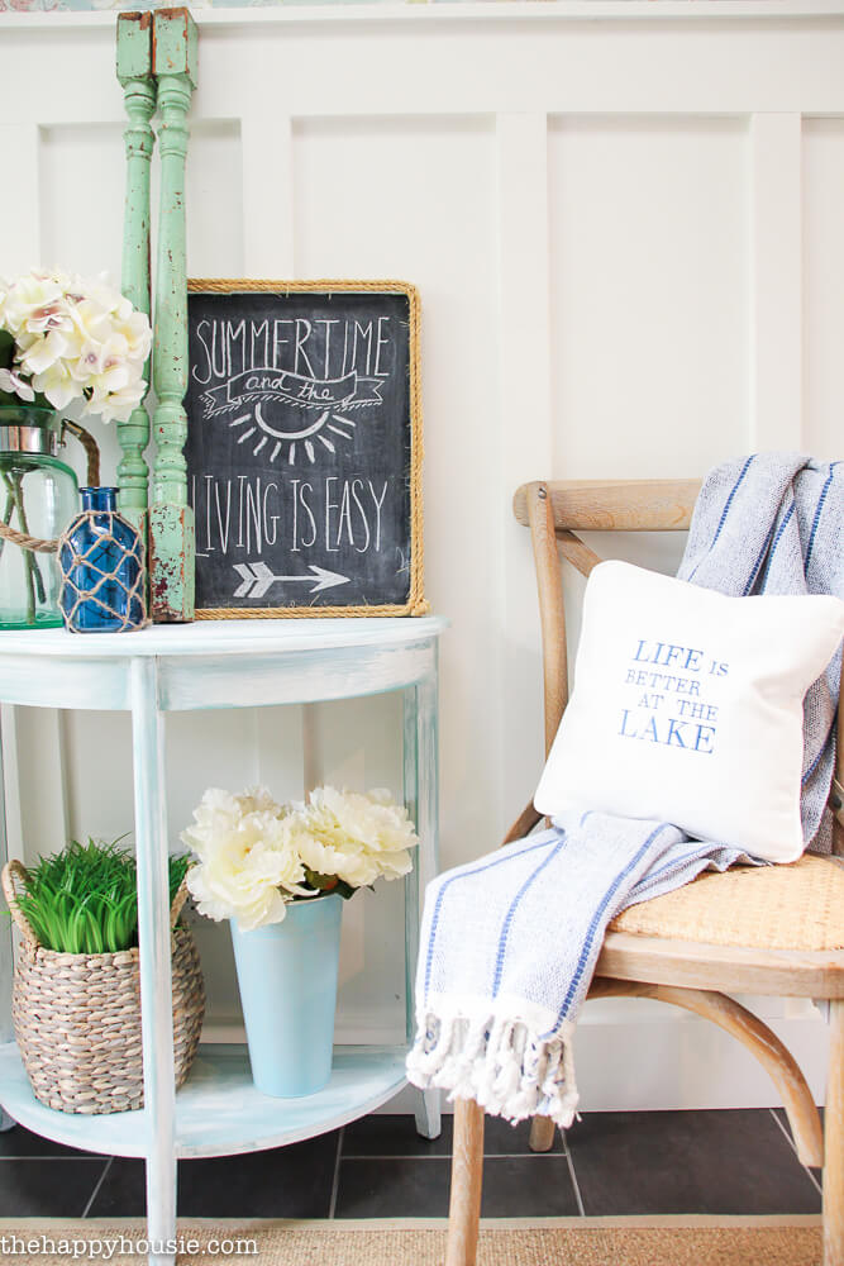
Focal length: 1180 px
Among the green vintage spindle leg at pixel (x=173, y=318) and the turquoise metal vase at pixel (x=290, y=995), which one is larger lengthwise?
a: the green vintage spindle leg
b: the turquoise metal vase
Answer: a
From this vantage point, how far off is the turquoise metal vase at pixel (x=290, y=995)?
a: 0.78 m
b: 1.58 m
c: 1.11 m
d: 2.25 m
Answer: b
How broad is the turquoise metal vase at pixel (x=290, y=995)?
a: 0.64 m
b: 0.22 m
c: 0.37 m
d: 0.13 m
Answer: d
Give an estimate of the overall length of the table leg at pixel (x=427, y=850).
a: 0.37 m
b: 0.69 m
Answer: b
